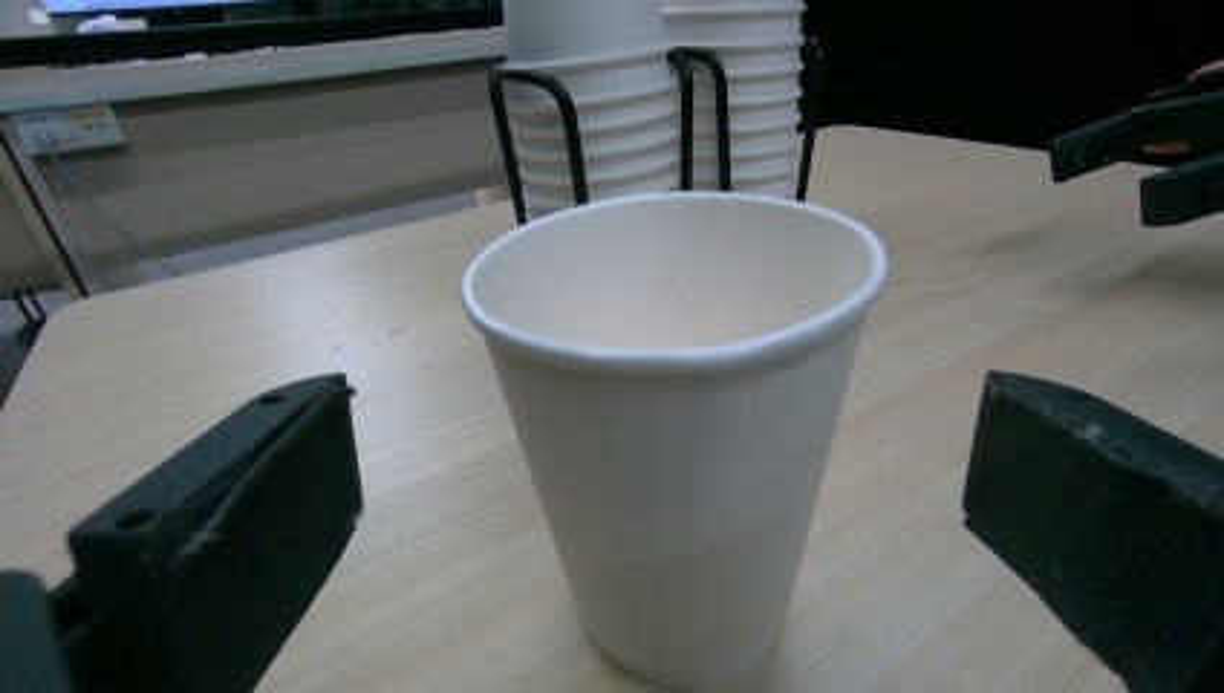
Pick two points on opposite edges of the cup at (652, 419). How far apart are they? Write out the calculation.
Physical size: about 7.0 cm
Edges: (498, 374), (820, 469)
Size in the image = sqrt((820 - 498)^2 + (469 - 374)^2) = 336 px
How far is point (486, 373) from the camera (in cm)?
31.0
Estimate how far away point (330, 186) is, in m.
1.395
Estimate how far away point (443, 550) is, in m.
0.207
